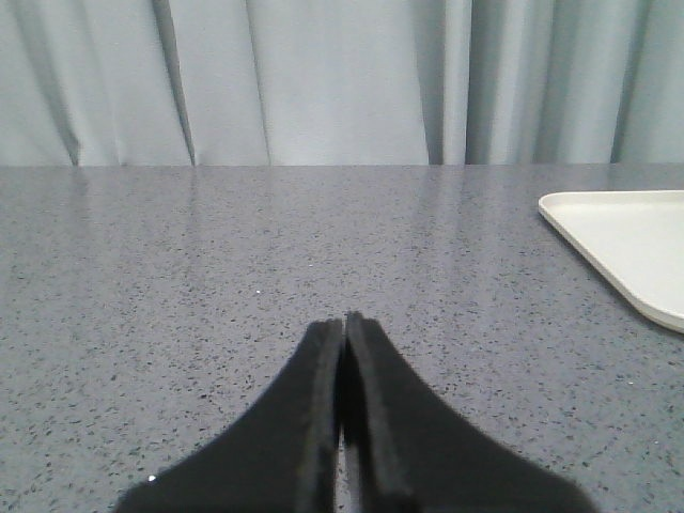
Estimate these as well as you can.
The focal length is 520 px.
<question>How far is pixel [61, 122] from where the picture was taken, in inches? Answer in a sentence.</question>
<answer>The distance from the camera to pixel [61, 122] is 23.5 inches.</answer>
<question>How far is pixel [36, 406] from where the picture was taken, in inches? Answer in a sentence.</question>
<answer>The distance from the camera to pixel [36, 406] is 9.0 inches.</answer>
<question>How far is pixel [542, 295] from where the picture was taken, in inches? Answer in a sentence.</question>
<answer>The distance from the camera to pixel [542, 295] is 12.4 inches.</answer>
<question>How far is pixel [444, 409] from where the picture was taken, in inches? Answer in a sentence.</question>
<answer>The distance from the camera to pixel [444, 409] is 3.1 inches.</answer>
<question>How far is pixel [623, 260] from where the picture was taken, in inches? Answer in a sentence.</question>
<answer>The distance from the camera to pixel [623, 260] is 14.0 inches.</answer>
